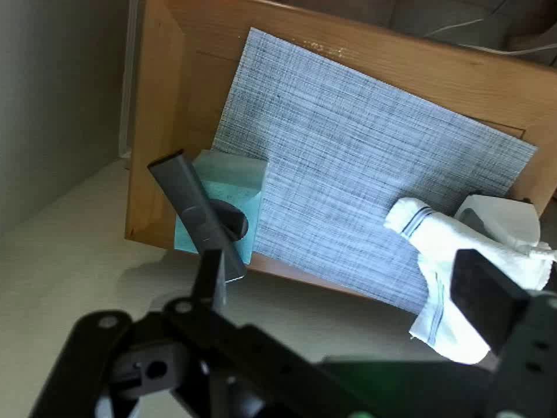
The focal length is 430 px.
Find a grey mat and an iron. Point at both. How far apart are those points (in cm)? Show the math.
Grey mat: at (349, 145), depth ≈ 64.8 cm
Iron: at (503, 217), depth ≈ 57.6 cm
Gap in the image plane ≈ 22.1 cm
Depth gap = 64.8 − 57.6 = 7.2 cm
Total distance = √(gap in the image plane² + depth gap²) = √(22.1² + 7.2²) = 23.2 cm
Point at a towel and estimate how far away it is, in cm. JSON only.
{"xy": [445, 249], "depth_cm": 62.9}
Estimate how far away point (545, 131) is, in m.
0.61
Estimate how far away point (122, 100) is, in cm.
119.6
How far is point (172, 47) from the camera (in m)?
0.62
